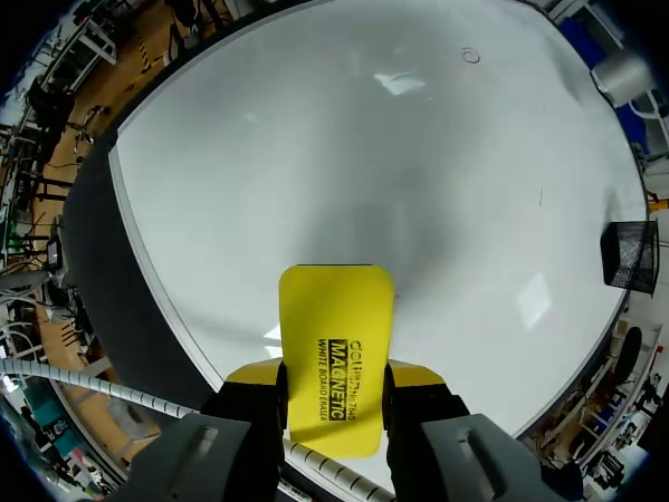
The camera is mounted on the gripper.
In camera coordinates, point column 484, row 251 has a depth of 0.157 metres.
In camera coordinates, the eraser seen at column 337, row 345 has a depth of 0.092 metres.
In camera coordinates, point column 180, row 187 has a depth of 0.158 metres.
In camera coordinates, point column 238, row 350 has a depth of 0.161 metres.
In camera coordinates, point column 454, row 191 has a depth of 0.156 metres.
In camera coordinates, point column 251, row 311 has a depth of 0.160 metres.
